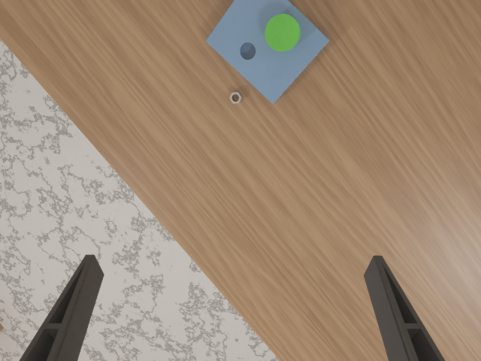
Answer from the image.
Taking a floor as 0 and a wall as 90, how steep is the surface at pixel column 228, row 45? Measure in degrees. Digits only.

0

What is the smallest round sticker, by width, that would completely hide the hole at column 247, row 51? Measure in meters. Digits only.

0.013

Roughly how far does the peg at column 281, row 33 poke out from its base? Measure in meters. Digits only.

0.011

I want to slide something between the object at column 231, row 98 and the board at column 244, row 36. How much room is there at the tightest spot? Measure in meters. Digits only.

0.014

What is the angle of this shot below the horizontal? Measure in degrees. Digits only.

64

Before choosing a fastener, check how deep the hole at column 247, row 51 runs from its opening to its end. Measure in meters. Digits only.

0.007

